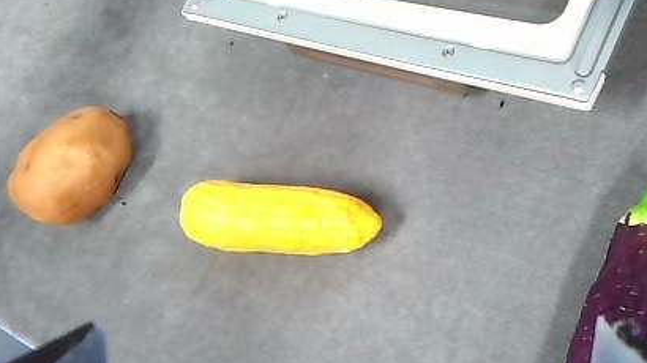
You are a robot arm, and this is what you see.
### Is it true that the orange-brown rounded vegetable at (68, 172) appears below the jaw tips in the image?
no

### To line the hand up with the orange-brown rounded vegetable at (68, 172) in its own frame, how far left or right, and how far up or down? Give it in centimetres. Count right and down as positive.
-19.7, 8.4

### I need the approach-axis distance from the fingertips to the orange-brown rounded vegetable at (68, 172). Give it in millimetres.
344

